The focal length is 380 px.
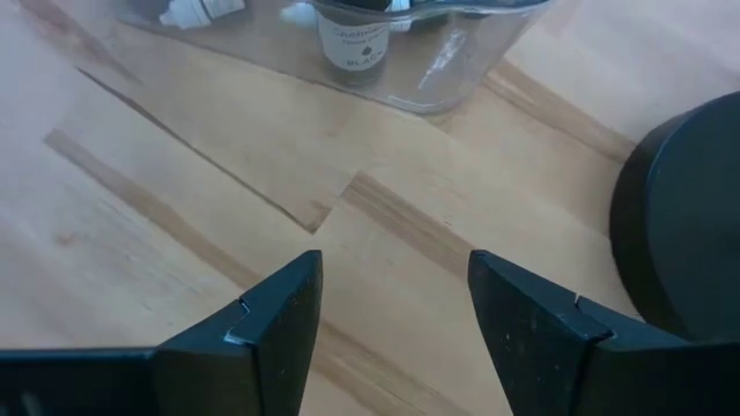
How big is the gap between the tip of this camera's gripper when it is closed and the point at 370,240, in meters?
0.093

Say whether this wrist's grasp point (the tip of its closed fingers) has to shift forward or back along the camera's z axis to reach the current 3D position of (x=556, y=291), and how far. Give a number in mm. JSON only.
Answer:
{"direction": "back", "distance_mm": 31}

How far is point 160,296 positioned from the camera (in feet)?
0.642

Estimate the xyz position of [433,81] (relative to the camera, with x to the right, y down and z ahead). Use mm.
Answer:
(37, -72, 216)

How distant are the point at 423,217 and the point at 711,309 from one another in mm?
141

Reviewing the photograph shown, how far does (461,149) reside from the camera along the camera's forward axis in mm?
210

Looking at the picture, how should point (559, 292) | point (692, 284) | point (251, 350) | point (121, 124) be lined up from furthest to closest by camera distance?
1. point (121, 124)
2. point (692, 284)
3. point (559, 292)
4. point (251, 350)

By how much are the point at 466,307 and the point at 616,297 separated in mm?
81

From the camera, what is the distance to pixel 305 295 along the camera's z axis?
8.4 cm

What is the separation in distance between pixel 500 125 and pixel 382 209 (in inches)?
3.25

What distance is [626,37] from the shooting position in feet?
0.729

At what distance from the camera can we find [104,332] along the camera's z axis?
193 millimetres

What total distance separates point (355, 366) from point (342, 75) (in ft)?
0.520

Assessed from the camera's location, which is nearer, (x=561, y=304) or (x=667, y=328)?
(x=561, y=304)

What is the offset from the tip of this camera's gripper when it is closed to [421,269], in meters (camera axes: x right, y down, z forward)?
(0.017, 0.015, 0.091)

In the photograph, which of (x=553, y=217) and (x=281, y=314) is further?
(x=553, y=217)

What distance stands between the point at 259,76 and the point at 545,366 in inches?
7.95

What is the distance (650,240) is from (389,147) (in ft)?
0.448

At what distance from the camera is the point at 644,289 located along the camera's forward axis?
0.186 m

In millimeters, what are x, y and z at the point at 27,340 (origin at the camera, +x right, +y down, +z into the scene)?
(-175, 68, 191)

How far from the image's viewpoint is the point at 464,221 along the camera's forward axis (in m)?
0.204

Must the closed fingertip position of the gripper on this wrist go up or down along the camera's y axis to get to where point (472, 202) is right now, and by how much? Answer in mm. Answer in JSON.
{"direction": "up", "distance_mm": 21}

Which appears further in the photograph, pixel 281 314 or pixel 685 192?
pixel 685 192

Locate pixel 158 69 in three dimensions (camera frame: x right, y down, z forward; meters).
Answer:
(-0.120, -0.079, 0.215)

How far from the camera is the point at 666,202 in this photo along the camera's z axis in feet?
0.595

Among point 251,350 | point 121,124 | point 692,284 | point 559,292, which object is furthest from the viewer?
point 121,124

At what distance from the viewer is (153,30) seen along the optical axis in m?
0.218
